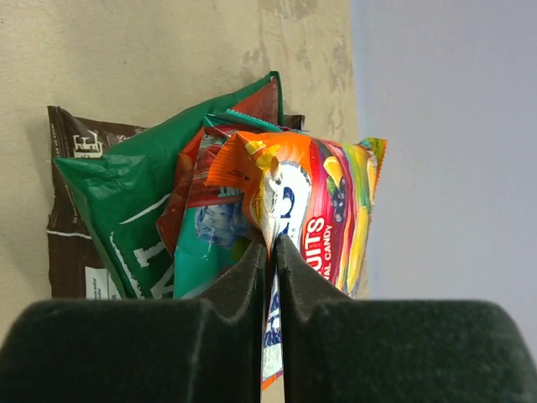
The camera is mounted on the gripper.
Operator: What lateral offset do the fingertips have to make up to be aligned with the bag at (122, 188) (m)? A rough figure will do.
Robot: Left: 0.08m
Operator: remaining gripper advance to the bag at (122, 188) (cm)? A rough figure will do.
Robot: Approximately 3cm
